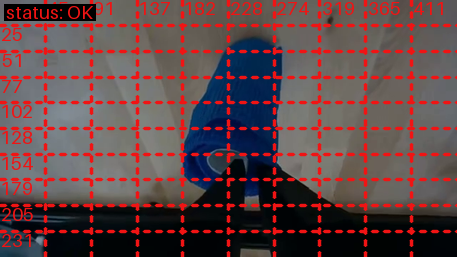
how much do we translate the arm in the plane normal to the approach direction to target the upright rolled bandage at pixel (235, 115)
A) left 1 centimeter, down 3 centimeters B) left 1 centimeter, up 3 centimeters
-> B
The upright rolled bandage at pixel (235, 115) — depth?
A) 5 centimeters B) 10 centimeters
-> B
